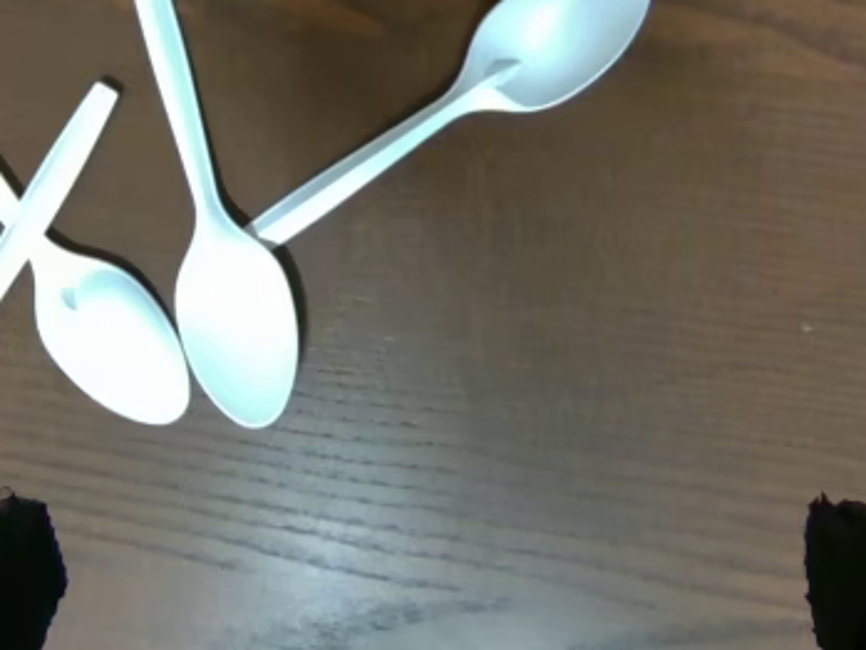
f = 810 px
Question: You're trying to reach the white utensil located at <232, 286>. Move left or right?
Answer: left

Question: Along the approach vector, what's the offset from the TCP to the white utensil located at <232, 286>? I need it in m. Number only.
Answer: 0.156

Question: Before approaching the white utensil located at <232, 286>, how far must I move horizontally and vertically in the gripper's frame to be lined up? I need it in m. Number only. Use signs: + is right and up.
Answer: [-0.061, -0.048]

